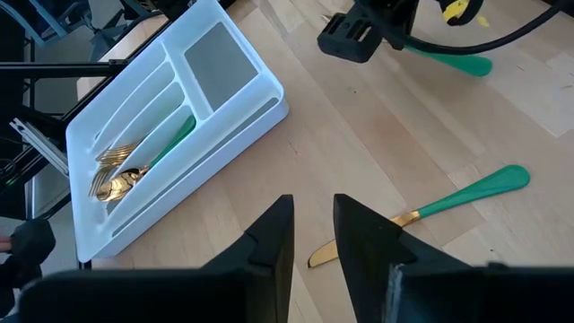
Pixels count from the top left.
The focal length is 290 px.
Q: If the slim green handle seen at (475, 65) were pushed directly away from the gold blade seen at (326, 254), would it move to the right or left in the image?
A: right
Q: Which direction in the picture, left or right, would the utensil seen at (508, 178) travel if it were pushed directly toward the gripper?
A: left
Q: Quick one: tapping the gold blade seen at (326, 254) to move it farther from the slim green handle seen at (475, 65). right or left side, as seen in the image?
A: right
